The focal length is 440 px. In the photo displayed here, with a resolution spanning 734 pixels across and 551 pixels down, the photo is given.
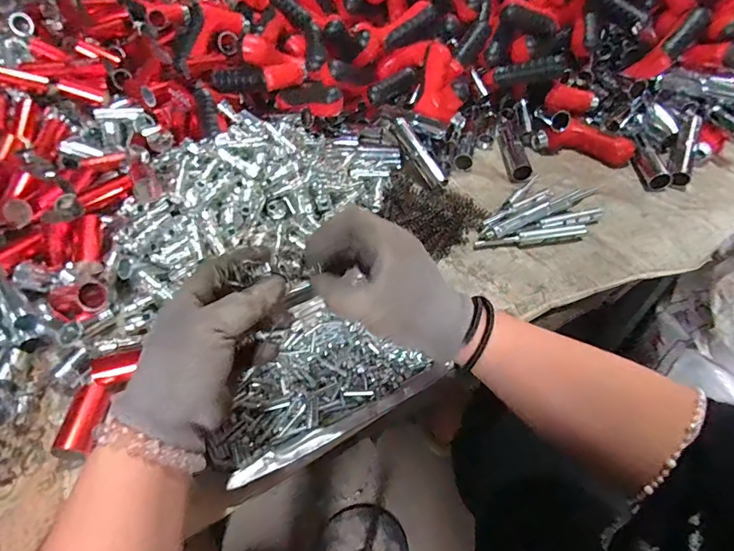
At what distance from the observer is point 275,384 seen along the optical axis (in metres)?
0.42

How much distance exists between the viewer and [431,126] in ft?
2.25

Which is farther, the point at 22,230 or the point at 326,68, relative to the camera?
the point at 326,68

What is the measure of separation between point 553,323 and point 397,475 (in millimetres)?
569

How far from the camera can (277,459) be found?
1.216ft

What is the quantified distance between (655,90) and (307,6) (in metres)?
0.58

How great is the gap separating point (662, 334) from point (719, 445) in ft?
1.94

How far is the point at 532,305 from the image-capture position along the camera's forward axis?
490 millimetres

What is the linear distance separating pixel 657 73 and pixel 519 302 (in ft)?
1.60

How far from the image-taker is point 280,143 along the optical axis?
56.7 centimetres

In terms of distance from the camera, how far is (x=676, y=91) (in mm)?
696

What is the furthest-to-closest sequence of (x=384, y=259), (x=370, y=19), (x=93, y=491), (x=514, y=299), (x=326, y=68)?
(x=370, y=19) → (x=326, y=68) → (x=514, y=299) → (x=384, y=259) → (x=93, y=491)

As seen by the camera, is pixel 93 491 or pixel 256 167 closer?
pixel 93 491

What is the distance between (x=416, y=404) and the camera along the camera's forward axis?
95.4 cm

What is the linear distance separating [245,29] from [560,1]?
20.64 inches

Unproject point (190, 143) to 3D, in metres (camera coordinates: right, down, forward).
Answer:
(-0.239, -0.178, 0.595)

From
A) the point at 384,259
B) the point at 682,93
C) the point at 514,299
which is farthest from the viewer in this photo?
the point at 682,93

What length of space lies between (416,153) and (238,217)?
291 millimetres

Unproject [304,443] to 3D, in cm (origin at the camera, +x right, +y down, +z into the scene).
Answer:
(-5.4, 14.5, 38.2)

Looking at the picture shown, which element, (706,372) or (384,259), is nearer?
(384,259)

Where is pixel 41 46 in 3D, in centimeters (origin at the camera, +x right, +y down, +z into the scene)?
(-51.1, -35.8, 69.0)

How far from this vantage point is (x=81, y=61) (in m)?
0.69

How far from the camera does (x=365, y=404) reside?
40.6 centimetres
